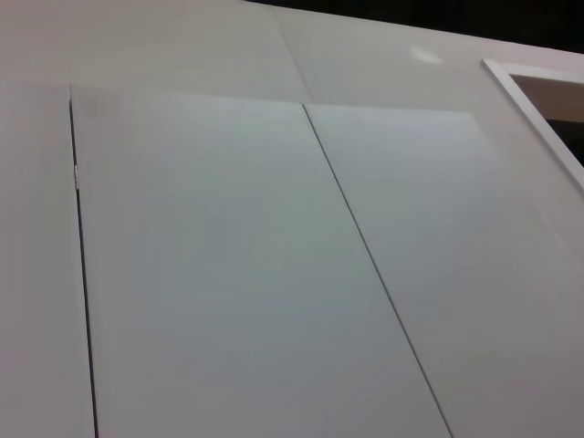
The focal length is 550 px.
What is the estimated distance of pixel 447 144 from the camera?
3.415ft

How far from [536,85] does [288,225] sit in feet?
3.450

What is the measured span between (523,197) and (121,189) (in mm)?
697

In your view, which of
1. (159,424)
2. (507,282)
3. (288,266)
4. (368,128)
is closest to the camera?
(159,424)

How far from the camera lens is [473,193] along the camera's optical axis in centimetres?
96.0

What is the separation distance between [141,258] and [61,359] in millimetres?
145

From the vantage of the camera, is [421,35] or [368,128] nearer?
[368,128]

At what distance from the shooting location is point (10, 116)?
0.724m

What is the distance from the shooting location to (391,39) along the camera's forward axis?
1.274 m

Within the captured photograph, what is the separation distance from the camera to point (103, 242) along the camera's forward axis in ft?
2.105

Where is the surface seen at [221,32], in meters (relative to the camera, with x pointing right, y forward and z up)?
(-0.144, 1.044, 0.353)

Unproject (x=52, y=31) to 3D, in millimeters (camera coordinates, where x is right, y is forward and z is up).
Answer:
(-384, 873, 296)

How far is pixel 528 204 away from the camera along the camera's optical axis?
99.2 cm

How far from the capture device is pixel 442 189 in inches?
36.91

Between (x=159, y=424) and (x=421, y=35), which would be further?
(x=421, y=35)

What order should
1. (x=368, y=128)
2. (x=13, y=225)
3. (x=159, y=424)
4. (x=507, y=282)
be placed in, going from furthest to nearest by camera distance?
(x=368, y=128) → (x=507, y=282) → (x=13, y=225) → (x=159, y=424)

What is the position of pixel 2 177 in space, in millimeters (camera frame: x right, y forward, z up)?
(-347, 655, 50)

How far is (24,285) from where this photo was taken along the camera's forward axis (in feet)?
1.886

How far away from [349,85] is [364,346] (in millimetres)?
581

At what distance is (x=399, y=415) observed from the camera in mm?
617

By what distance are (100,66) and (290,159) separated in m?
0.324

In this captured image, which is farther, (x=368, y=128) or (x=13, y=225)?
(x=368, y=128)

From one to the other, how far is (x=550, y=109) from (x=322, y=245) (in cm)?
116.0
